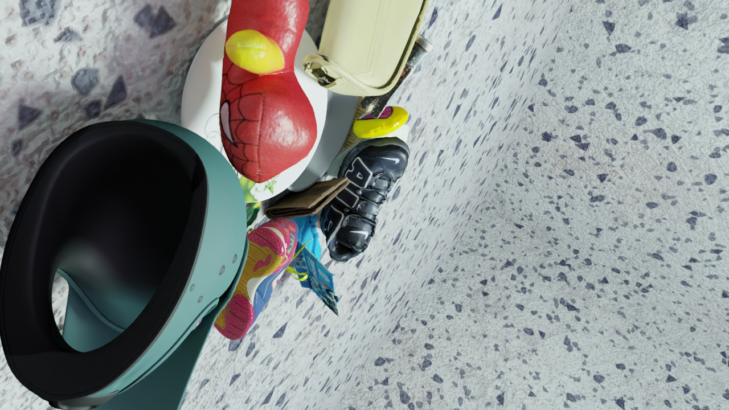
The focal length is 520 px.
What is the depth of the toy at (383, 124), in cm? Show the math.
Opposite edges: (354, 134), (407, 112)
Physical size parallel to the image plane ≈ 9.5 cm
Apparent size = √((407 - 354)² + (134 - 112)²) = 57 px
Distance = focal length · physical size / apparent size = 520 · 9.5 / 57 = 86.7 cm
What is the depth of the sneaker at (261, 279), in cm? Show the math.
Opposite edges: (281, 217), (235, 340)
Physical size parallel to the image plane ≈ 21.1 cm
Apparent size = √((281 - 235)² + (340 - 217)²) = 131 px
Distance = focal length · physical size / apparent size = 520 · 21.1 / 131 = 83.8 cm
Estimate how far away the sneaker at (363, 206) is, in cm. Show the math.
Opposite edges: (394, 136), (333, 259)
Physical size parallel to the image plane ≈ 23.2 cm
Apparent size = √((394 - 333)² + (259 - 136)²) = 137 px
Distance = focal length · physical size / apparent size = 520 · 23.2 / 137 = 88.1 cm
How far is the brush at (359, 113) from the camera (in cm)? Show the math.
Opposite edges: (366, 96), (349, 147)
Physical size parallel to the image plane ≈ 9.5 cm
Apparent size = √((366 - 349)² + (147 - 96)²) = 54 px
Distance = focal length · physical size / apparent size = 520 · 9.5 / 54 = 91.5 cm
